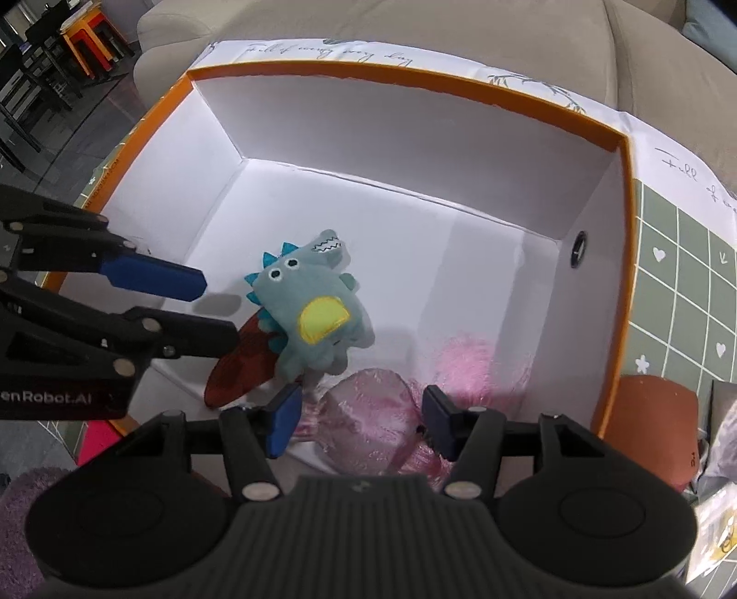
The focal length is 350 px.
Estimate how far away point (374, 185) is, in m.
0.244
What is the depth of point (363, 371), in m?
0.192
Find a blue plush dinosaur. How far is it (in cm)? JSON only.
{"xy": [308, 302], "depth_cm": 19.2}
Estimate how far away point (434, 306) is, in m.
0.217
